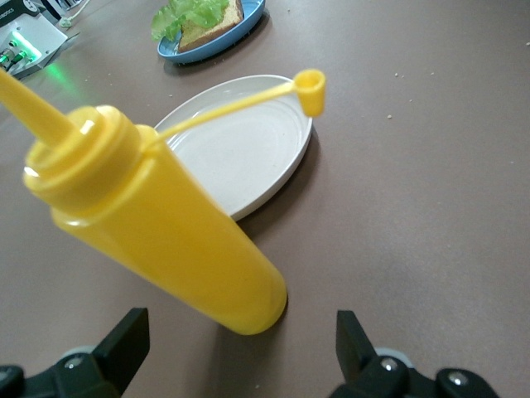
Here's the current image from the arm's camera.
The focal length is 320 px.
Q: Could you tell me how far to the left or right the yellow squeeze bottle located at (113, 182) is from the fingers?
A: About 0.036 m left.
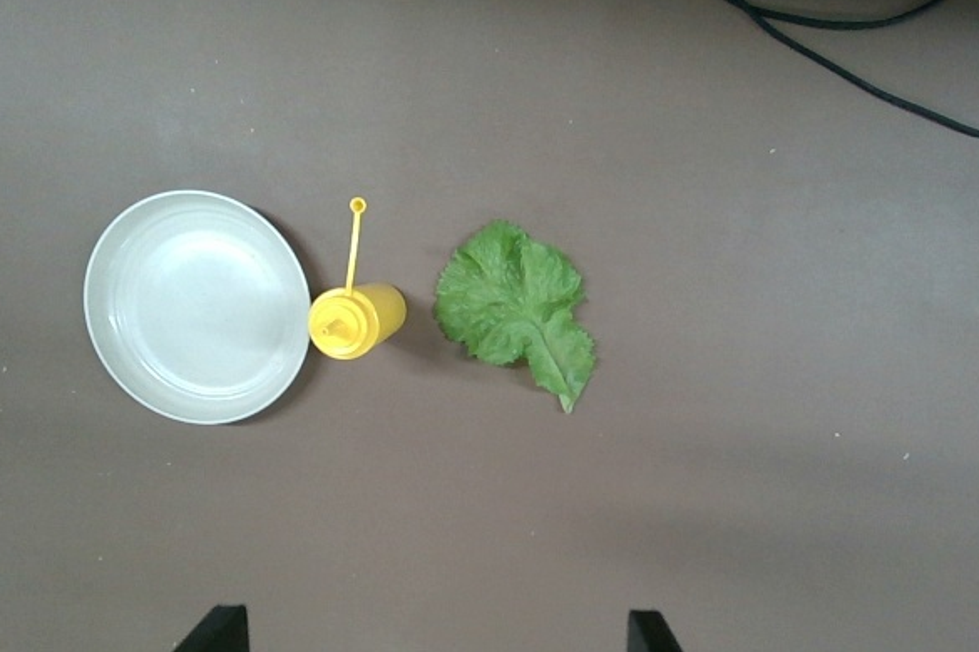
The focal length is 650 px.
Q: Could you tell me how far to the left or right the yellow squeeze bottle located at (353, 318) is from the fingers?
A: About 0.071 m left.
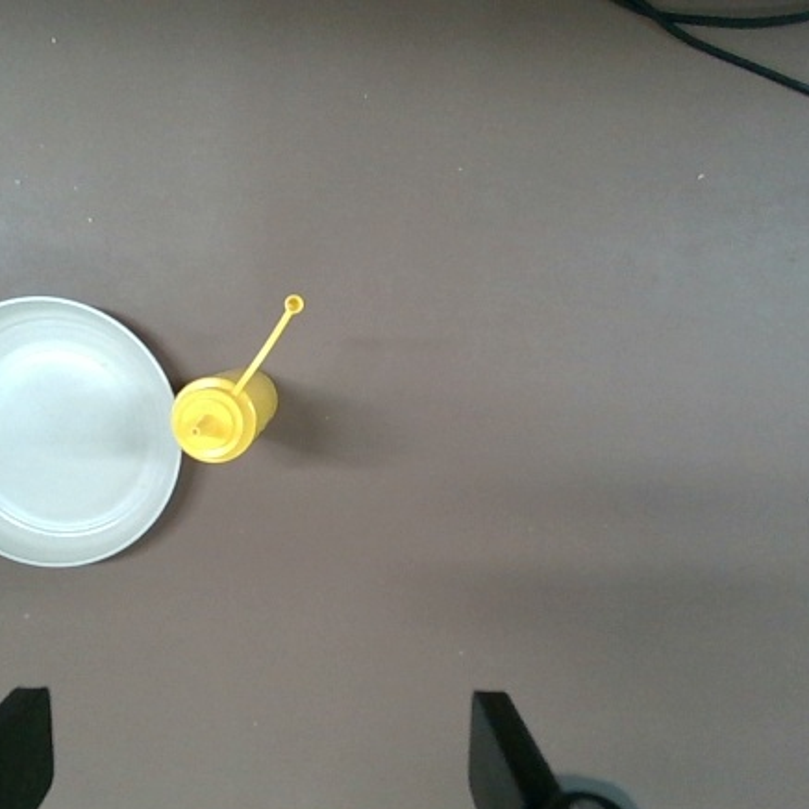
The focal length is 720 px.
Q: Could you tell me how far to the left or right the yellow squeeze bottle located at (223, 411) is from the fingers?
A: About 0.036 m left.
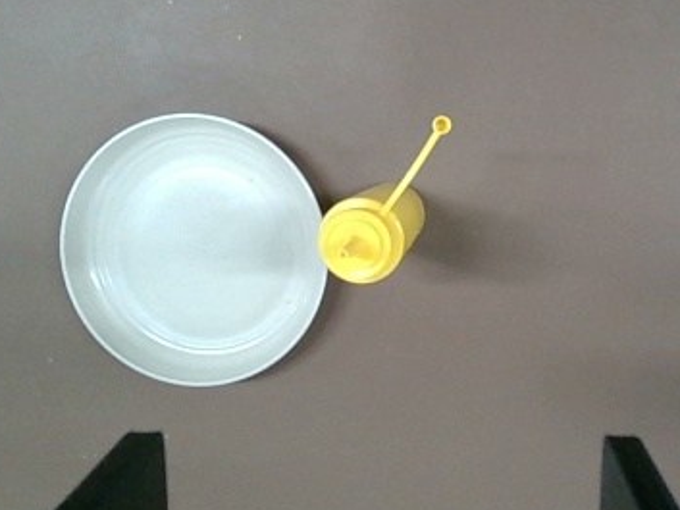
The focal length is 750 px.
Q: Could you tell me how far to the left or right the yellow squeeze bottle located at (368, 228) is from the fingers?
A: About 0.025 m left.
